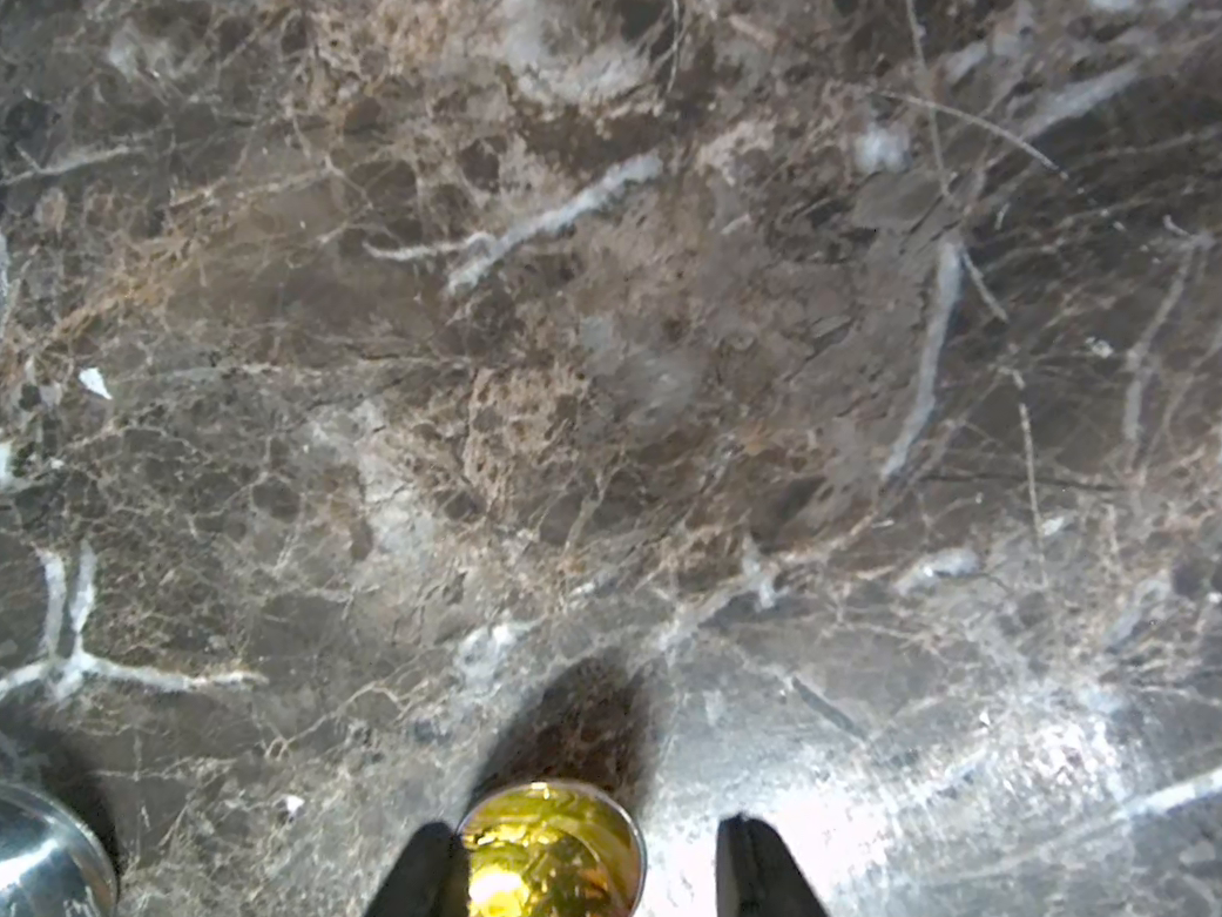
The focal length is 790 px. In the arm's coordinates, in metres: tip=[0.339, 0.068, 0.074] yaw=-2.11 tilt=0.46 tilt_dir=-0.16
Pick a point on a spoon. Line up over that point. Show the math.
Spoon: at (19, 853)
Where the gripper would land: (643, 663)
Error right in the image: about -0.141 m
Error up in the image: about -0.049 m
Image right, in the arm's axes = (cos(yaw), sin(yaw)) = (cos(-2.11), sin(-2.11)) = (-0.513, -0.858)
Image up, in the arm's axes = (-sin(yaw), cos(yaw)) = (0.858, -0.513)
Move = error right * image right + error up * image up = -0.141 * (-0.513, -0.858) + (-0.049) * (0.858, -0.513) = (0.030, 0.146) m
Goal = tip + move = (0.339, 0.068) + (0.030, 0.146) = (0.369, 0.214) m
Distance to move = sqrt(0.030^2 + 0.146^2) = 0.149 m
Lined up already (within 0.02 m)? 0.149 >= 0.02, so no
